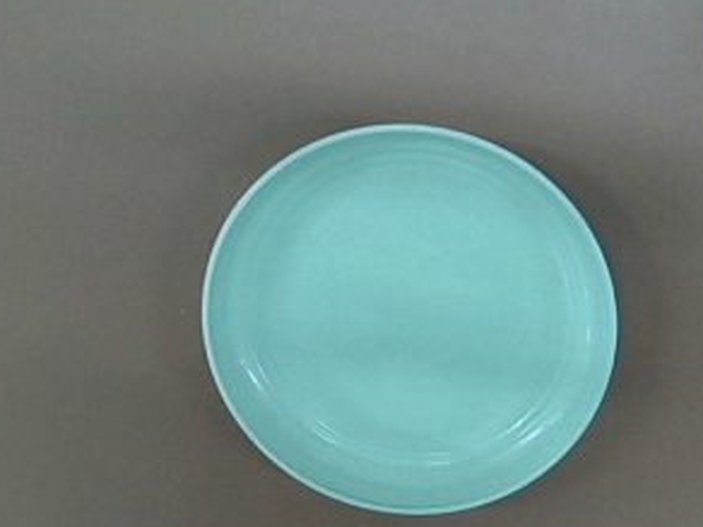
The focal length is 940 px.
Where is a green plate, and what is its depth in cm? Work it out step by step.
Position in the image: (412, 318)
Edge pixels: (203, 320), (615, 320)
Span in pixels = 615 - 203 = 412 px
Physical span ~ 19.5 cm
Distance from the camera = focal length * physical span / span in pixels = 940 * 19.5 / 412 = 44.5 cm
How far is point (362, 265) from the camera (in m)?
0.452
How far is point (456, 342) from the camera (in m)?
0.463
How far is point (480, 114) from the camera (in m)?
0.429
